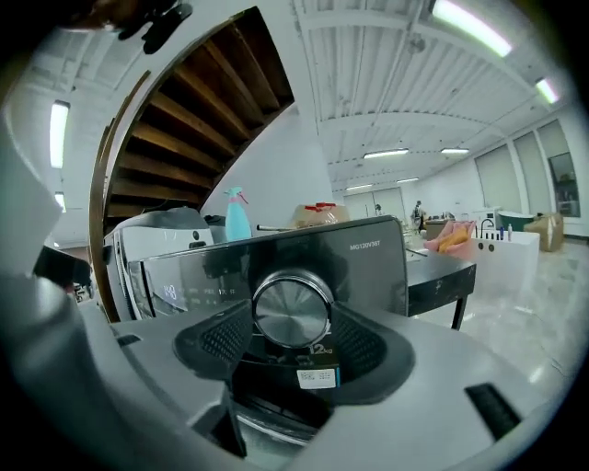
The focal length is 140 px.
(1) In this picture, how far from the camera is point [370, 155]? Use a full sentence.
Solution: The camera sees point [370, 155] at a depth of 296 centimetres.
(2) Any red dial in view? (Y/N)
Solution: N
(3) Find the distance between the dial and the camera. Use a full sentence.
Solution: The dial appears at a camera distance of 9 centimetres.
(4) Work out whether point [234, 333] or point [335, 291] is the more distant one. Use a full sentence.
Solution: In this photo, of point [234, 333] and point [335, 291], the more distant one is point [335, 291].
